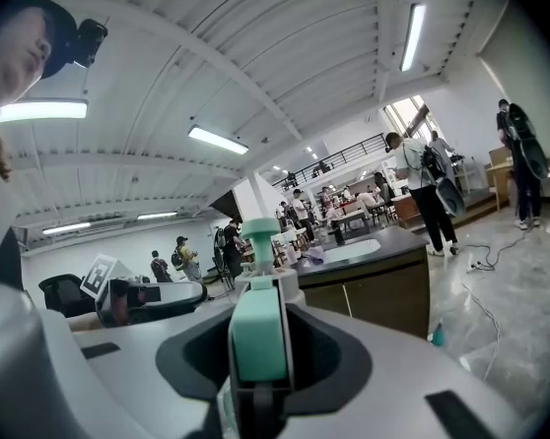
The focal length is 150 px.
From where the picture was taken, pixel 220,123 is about 82 inches away.
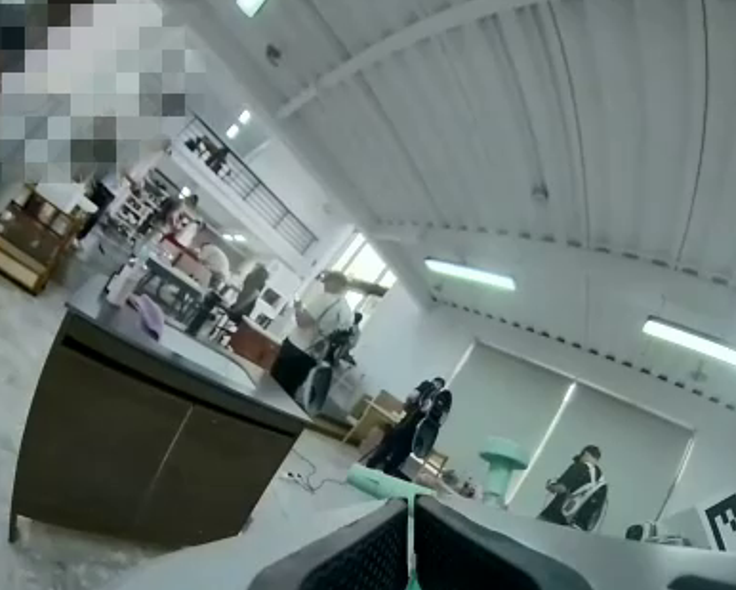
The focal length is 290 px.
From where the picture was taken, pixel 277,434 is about 35 inches away.
